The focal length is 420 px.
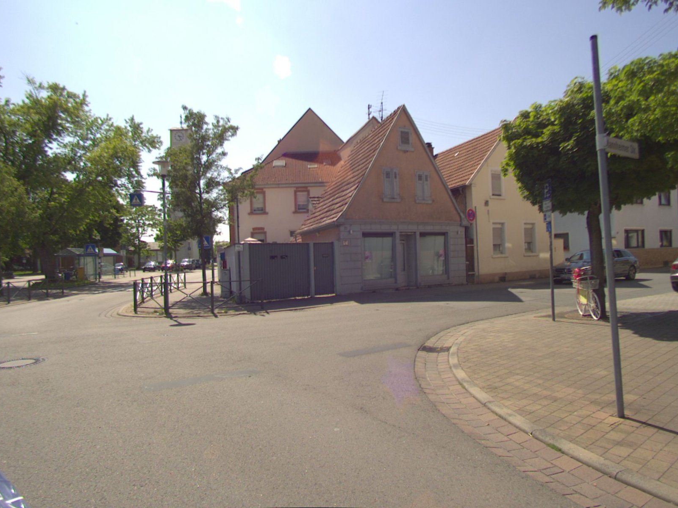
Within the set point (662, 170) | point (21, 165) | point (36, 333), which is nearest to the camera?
point (662, 170)

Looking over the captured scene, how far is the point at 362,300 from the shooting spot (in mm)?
14997

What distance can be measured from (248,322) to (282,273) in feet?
16.0

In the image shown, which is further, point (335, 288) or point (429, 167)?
point (429, 167)

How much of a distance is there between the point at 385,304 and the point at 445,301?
6.34ft

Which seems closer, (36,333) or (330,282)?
(36,333)

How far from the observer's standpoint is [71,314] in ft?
44.4

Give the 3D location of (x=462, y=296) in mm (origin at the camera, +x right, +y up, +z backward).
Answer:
(4399, -1464, -15434)

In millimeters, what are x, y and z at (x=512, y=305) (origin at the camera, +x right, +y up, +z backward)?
(4990, -1427, -12473)

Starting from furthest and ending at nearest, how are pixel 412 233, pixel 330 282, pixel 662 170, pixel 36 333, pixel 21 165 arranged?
1. pixel 21 165
2. pixel 412 233
3. pixel 330 282
4. pixel 36 333
5. pixel 662 170

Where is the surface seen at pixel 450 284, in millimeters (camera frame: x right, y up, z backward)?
(4926, -1329, -19070)

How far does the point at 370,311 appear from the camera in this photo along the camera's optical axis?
11.9 meters

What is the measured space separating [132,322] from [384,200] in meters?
10.4

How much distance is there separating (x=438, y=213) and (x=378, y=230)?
3.36m

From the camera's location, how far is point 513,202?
21614 millimetres

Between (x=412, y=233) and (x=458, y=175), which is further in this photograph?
(x=458, y=175)

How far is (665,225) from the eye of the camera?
3020 cm

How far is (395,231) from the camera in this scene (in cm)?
1762

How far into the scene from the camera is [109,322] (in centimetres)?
1129

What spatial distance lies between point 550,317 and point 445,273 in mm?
9326

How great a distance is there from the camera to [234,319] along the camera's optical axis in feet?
36.2

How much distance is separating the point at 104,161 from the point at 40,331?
25.5 m

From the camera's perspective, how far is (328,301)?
1478cm
